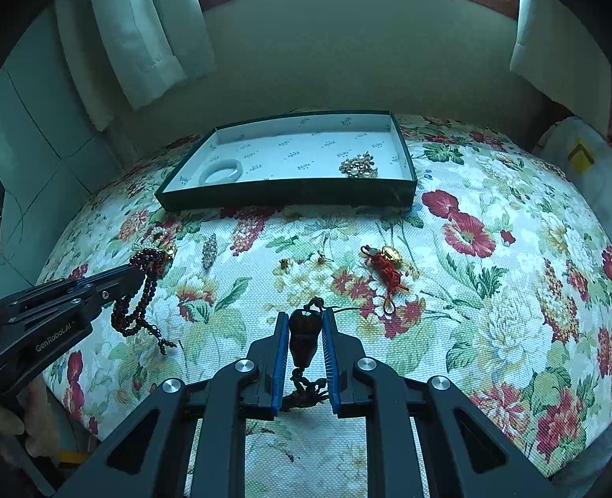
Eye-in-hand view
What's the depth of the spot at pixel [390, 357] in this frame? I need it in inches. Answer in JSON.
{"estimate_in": 6.0}
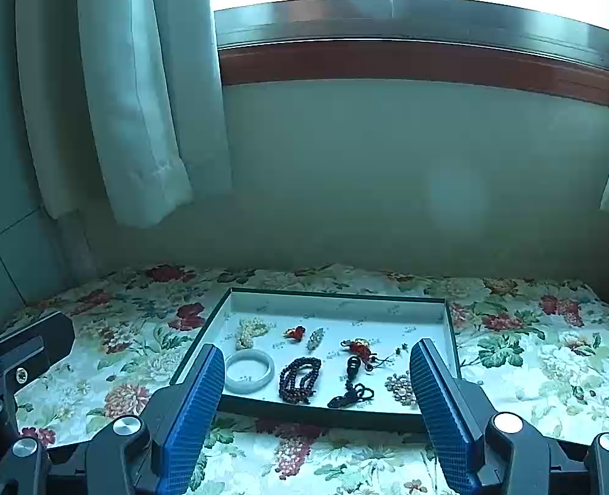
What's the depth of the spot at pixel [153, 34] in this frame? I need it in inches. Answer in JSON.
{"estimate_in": 19.1}
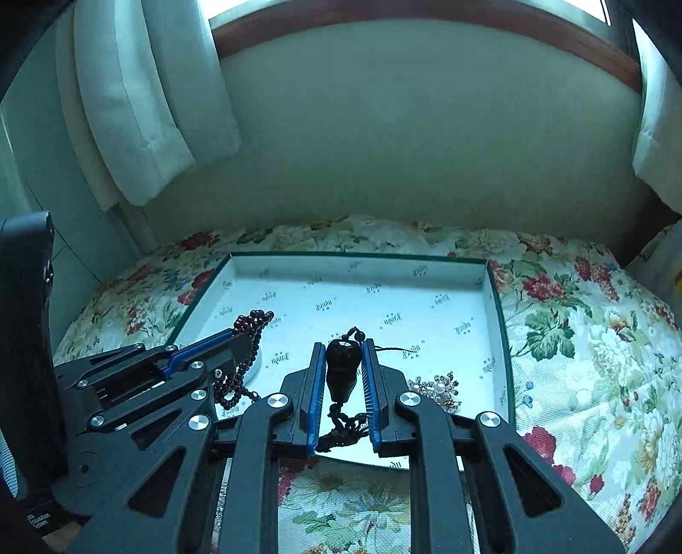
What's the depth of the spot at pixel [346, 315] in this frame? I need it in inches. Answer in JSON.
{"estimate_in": 10.8}
